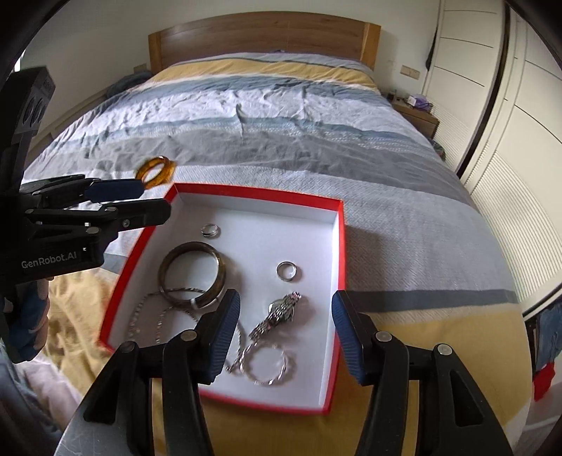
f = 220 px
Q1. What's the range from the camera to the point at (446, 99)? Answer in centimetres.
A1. Approximately 95.4 centimetres.

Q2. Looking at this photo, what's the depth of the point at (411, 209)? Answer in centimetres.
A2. Approximately 27.6 centimetres.

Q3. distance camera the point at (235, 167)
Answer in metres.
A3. Approximately 0.309 metres.

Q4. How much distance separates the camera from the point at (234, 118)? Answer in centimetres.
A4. Approximately 46.8 centimetres.

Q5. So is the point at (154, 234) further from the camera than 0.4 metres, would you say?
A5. No.

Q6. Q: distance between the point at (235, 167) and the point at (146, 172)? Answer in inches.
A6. Approximately 7.0 inches.

